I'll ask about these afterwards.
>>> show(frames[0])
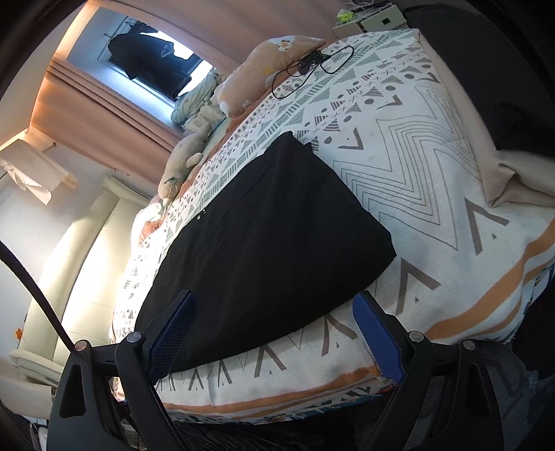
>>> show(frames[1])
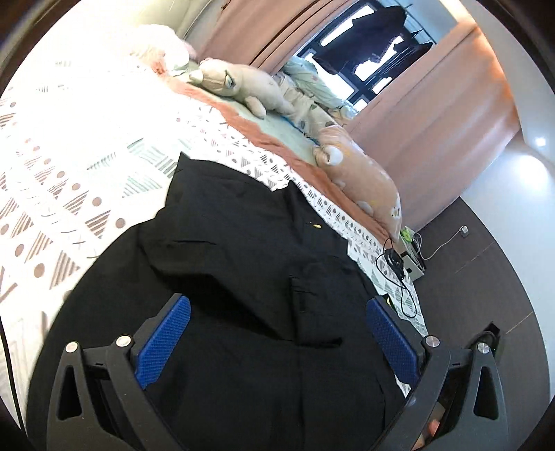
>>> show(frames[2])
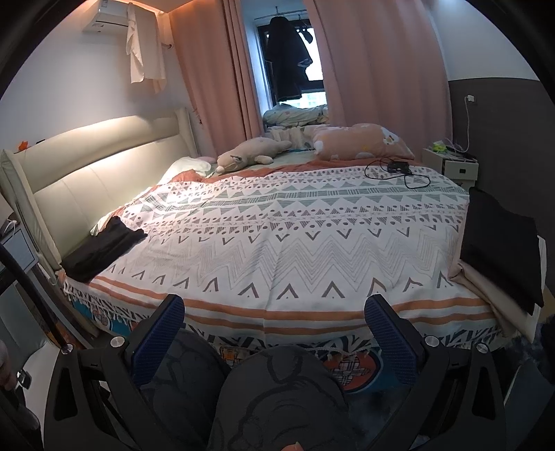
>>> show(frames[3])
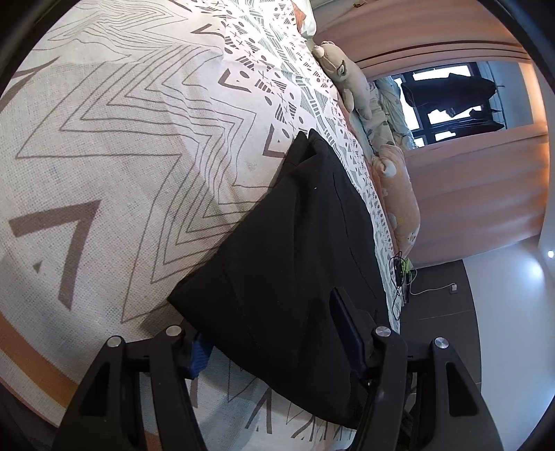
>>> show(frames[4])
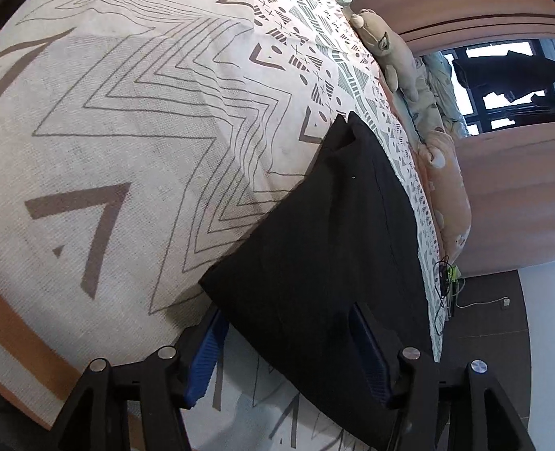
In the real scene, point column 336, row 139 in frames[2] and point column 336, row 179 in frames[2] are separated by 42 centimeters, point to point.
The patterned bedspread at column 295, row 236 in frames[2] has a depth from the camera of 63 centimeters.
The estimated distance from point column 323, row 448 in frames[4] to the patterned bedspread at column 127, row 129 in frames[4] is 24 centimeters.
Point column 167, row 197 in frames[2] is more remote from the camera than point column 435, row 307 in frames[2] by 86 centimeters.
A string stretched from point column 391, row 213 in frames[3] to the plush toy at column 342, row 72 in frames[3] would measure 77 centimeters.
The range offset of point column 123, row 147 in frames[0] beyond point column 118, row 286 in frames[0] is 34 centimeters.
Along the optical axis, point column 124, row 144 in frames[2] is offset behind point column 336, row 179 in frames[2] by 22 centimeters.
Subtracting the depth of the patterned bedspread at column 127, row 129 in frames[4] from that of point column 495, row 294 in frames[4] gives 134 centimeters.
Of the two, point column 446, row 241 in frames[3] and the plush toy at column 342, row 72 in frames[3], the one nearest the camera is the plush toy at column 342, row 72 in frames[3].
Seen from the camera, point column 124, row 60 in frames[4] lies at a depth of 8 centimeters.
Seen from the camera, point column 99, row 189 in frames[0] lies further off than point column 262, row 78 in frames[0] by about 56 centimeters.
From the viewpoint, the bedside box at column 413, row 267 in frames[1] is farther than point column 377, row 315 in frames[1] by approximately 135 centimeters.
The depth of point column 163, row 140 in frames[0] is 148 centimeters.
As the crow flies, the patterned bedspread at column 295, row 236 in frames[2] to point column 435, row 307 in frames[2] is 41 centimeters.
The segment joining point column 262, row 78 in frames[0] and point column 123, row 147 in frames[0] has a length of 133 centimeters.
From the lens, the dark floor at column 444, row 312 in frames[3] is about 140 centimeters away.
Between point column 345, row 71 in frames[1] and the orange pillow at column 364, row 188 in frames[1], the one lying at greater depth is point column 345, row 71 in frames[1].
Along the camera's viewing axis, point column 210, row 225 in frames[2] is 79 centimeters out.
